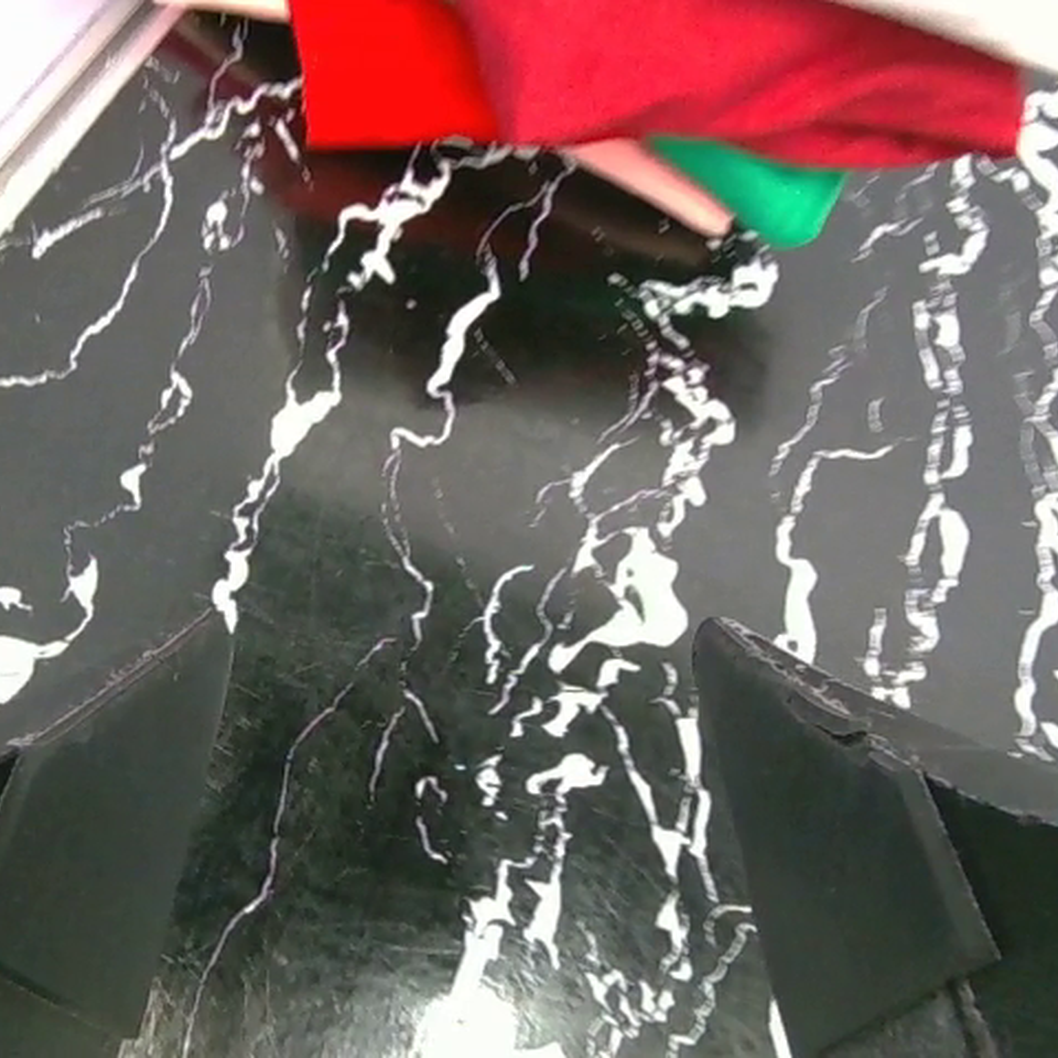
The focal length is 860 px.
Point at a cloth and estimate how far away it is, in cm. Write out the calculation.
Position in the image: (810, 82)
Edge pixels: (305, 83), (1019, 83)
Size in pixels = 1019 - 305 = 714 px
Physical size ≈ 23.4 cm
Depth = focal length * physical size / size in pixels = 860 * 23.4 / 714 = 28.2 cm
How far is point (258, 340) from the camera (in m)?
0.281
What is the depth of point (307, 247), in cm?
29.9
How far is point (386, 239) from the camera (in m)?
0.309
